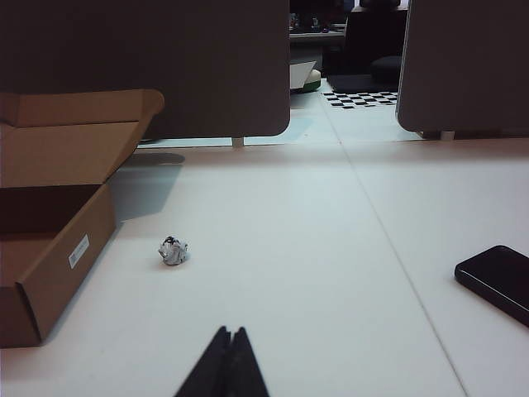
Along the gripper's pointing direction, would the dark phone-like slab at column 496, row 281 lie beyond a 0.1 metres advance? Yes
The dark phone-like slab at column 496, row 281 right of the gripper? Yes
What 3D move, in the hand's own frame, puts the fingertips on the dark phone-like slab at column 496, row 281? Right by 0.210 metres, down by 0.162 metres, forward by 0.194 metres
